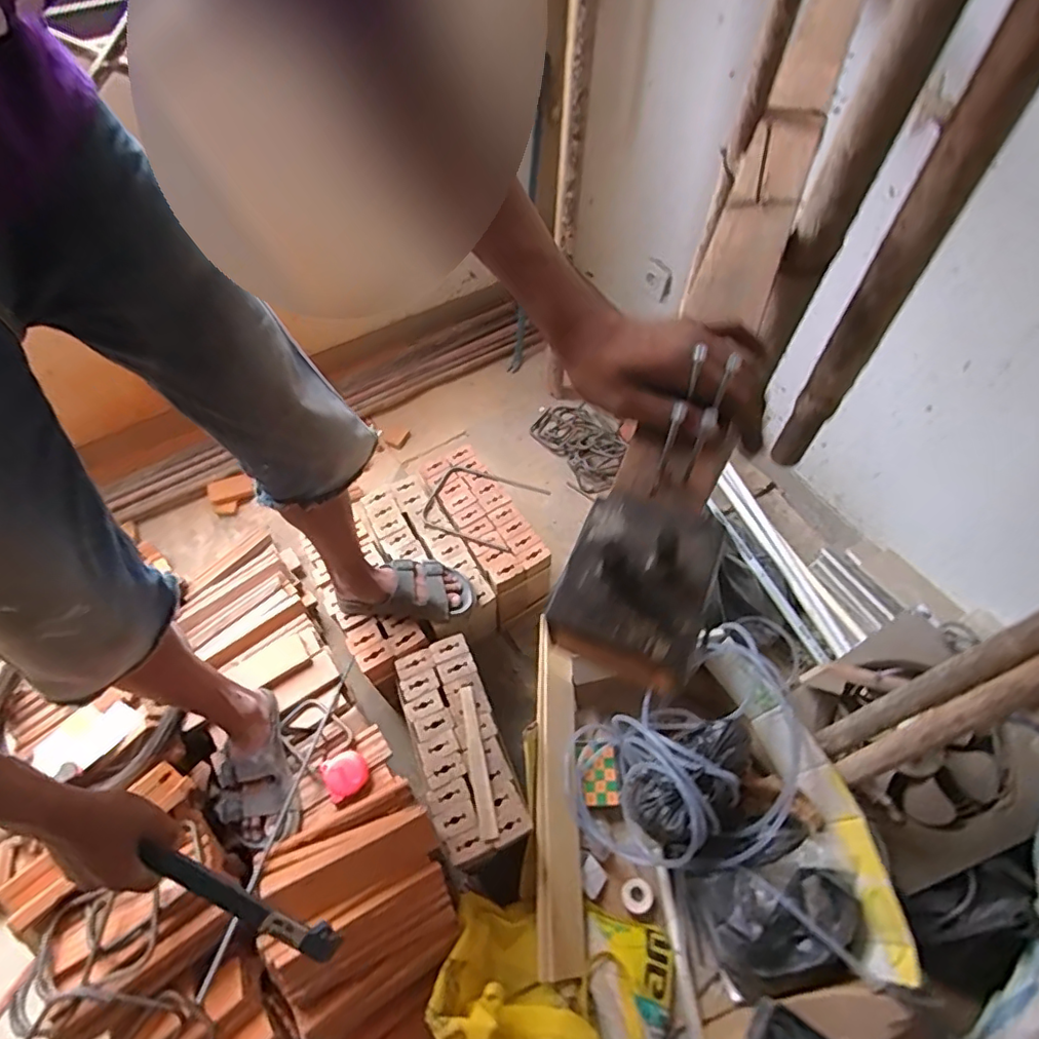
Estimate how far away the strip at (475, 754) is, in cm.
96.0
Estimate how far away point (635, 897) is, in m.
1.034
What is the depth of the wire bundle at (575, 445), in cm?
158.8
